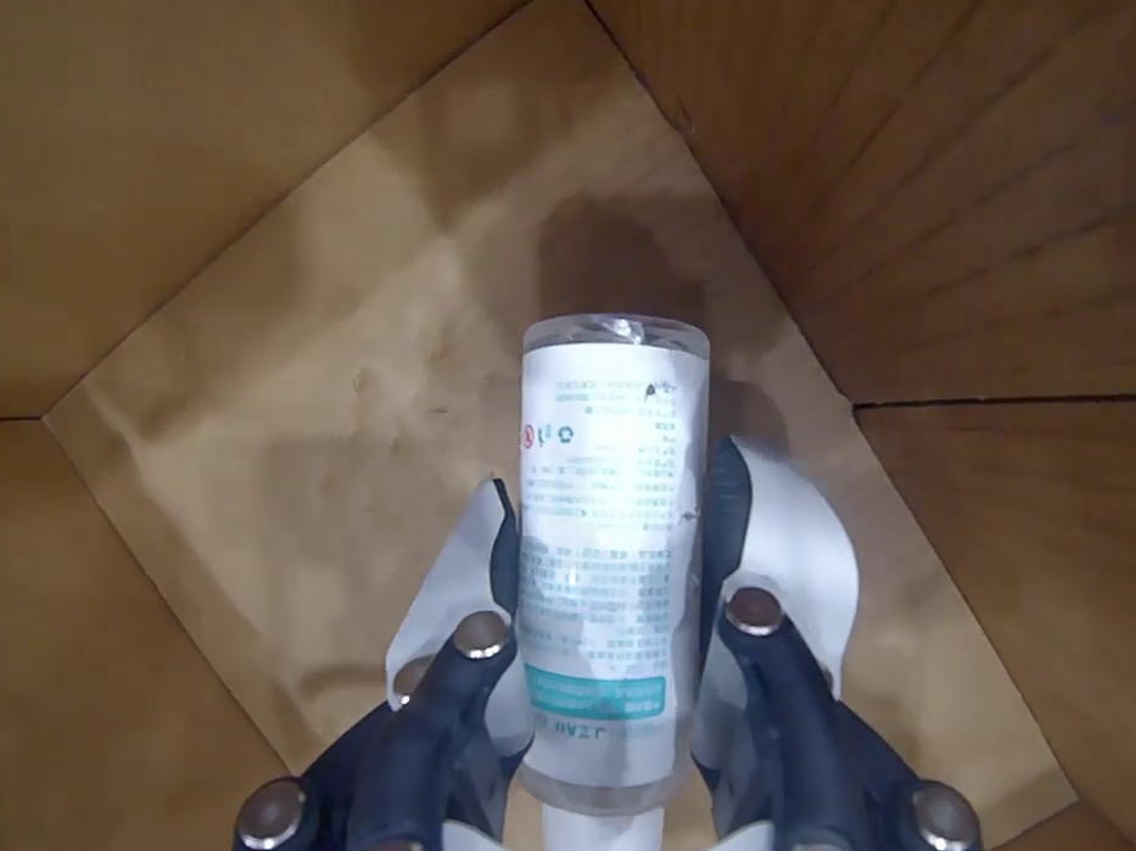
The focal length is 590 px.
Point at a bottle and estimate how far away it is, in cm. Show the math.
Pixel: (610, 401)
Opposite edges: (603, 817), (617, 314)
Size in pixels = sqrt((617 - 603)**2 + (817 - 314)**2) = 503 px
True size ~ 9.1 cm
Depth = focal length * true size / size in pixels = 590 * 9.1 / 503 = 10.7 cm
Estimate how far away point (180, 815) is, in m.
0.150
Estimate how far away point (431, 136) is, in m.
0.160
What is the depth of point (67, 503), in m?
0.166
